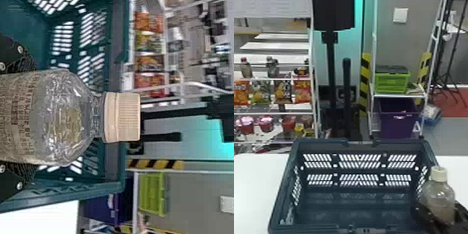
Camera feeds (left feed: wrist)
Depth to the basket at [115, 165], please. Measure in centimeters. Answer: 40.5
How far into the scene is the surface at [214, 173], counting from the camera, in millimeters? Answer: 1868
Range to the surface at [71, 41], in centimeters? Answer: 53.9
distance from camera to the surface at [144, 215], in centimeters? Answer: 184.6
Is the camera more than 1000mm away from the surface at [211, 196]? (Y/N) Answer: Y
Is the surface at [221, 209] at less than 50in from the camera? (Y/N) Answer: N
